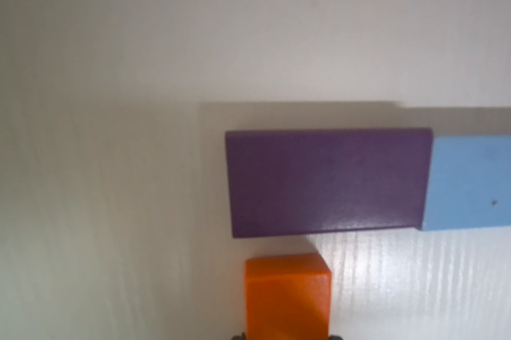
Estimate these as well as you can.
the purple block at (311,181) length: 5.8 centimeters
the purple block at (311,181) grip opening: 2.8 centimeters
camera range to the orange block at (286,282): 7.9 centimeters
